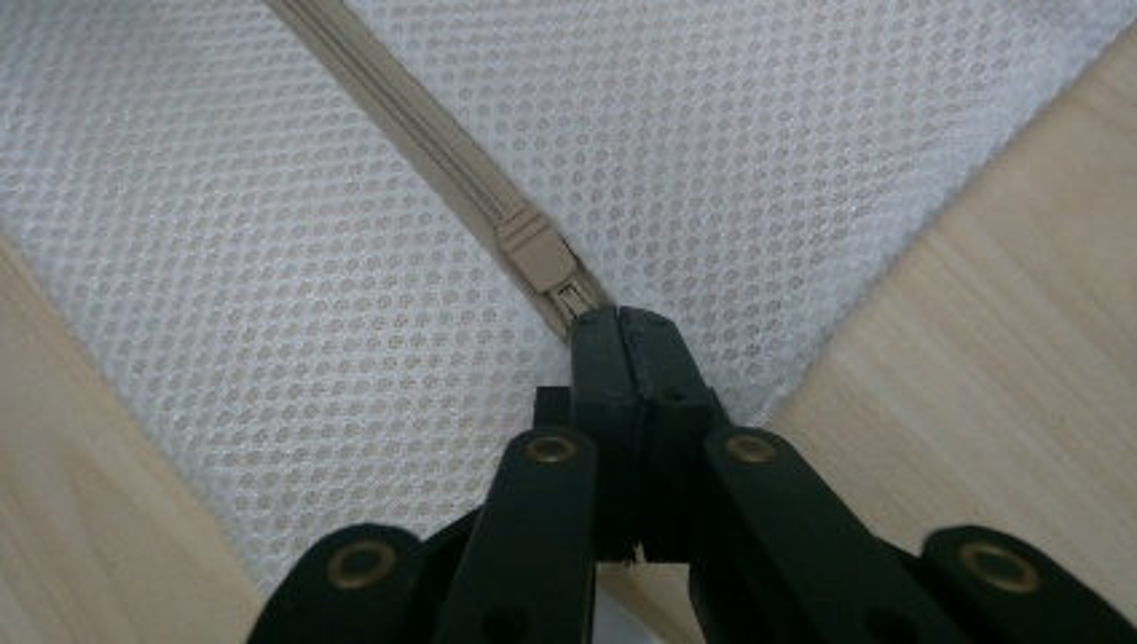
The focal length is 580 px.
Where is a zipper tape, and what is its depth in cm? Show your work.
Position in the image: (516, 232)
Opposite edges: (418, 170), (462, 131)
Size in the image = √((462 - 418)² + (170 - 131)²) = 59 px
Actual size ≈ 1.3 cm
Depth = focal length · actual size / size in the image = 580 · 1.3 / 59 = 12.8 cm
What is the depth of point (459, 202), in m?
0.12
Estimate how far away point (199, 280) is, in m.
0.11
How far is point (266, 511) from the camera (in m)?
0.10
